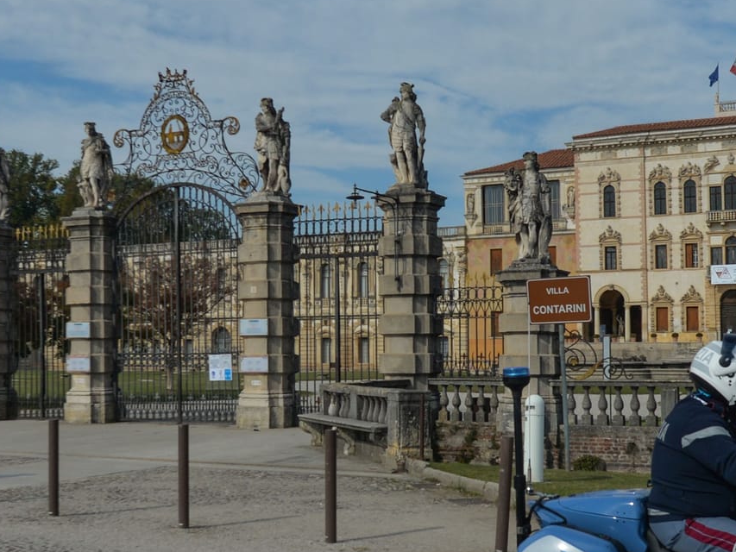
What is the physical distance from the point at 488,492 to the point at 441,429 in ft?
13.7

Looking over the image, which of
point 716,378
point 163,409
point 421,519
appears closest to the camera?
point 716,378

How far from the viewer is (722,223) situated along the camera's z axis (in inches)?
2351

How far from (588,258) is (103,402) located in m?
44.8

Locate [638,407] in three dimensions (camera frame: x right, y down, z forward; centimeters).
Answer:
(389, 189, 1541)

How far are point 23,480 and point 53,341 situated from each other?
1515cm

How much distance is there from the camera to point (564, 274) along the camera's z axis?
14.6 m

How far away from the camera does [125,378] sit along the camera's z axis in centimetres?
2786

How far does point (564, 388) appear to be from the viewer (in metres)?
13.3

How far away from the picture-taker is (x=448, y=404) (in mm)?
16458

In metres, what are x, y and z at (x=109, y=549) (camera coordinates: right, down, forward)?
(-2.11, 2.26, 9.31)

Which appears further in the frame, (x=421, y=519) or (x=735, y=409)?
(x=421, y=519)

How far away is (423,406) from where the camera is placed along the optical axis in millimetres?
14773

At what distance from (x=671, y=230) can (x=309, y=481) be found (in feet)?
169

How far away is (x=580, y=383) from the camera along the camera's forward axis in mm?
15717

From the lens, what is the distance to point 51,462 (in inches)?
445

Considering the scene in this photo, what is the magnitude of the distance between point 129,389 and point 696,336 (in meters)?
40.4

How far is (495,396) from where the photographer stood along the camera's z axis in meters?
16.0

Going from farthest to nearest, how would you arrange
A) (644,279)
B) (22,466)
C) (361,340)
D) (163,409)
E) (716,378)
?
(644,279)
(163,409)
(361,340)
(22,466)
(716,378)

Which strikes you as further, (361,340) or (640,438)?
(361,340)

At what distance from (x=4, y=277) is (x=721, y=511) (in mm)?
22330

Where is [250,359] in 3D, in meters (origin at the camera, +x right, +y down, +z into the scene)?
(-2.10, 1.52, 20.30)

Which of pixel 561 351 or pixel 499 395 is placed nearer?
pixel 561 351
